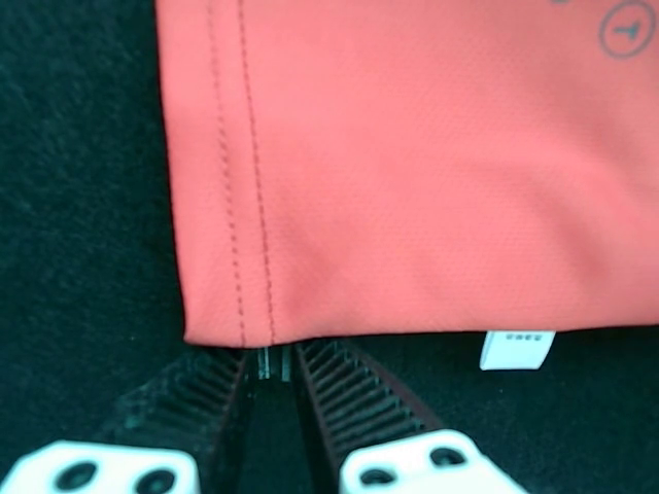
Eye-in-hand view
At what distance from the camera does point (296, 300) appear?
10.4 cm
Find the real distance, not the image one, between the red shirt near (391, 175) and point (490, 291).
3.6 cm
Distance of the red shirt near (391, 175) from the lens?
10.8 cm
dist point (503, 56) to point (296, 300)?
7.2 cm
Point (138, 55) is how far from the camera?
10.7 cm
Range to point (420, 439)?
7.7 cm
